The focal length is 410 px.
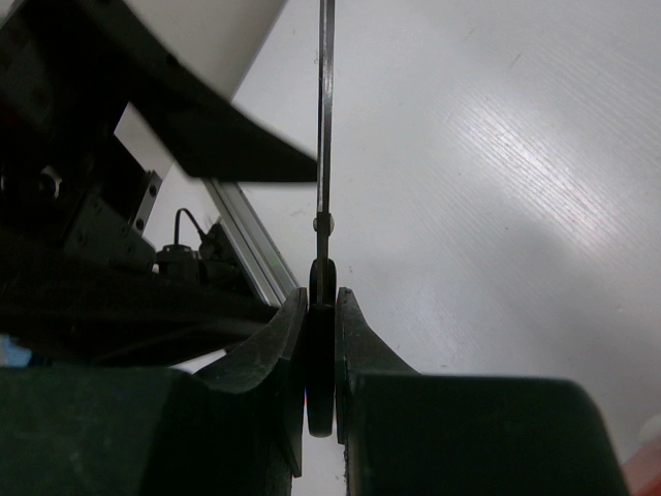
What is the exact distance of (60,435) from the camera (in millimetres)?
31

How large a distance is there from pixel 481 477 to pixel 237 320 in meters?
0.121

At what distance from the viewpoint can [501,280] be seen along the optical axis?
1.325 feet

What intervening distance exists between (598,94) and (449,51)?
0.164 metres

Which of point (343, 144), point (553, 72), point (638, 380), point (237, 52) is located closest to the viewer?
point (638, 380)

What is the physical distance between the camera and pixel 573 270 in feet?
1.196

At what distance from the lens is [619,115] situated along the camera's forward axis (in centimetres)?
34.8

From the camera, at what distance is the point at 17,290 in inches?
4.30

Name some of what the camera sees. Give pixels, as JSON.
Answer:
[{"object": "scissors", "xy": [326, 124]}]

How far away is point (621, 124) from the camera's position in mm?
347

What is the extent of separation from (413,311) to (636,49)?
1.049 feet

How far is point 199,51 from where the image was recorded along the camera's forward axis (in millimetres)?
664

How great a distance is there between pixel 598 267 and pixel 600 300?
1.14 inches

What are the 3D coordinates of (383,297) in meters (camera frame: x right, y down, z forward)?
(0.053, 0.063, 0.489)

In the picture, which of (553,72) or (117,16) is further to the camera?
(553,72)

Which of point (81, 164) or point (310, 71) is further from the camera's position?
point (310, 71)

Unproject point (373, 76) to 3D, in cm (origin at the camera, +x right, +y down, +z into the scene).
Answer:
(4.3, -21.4, 51.4)

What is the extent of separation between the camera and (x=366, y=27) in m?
0.525
